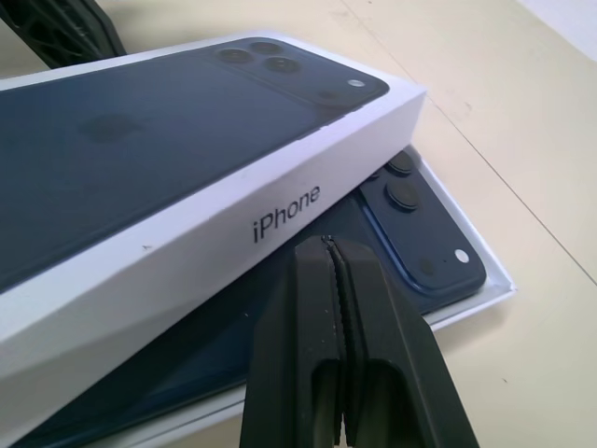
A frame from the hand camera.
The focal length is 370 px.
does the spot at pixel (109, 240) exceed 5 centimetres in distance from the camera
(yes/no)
Yes
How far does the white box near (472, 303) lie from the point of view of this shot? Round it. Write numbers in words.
Thirteen centimetres
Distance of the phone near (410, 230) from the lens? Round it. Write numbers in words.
Fourteen centimetres
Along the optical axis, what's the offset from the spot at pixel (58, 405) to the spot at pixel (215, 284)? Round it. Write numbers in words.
Two centimetres
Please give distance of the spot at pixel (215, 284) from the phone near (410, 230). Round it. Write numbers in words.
Seven centimetres
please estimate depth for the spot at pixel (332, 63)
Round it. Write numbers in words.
Sixteen centimetres
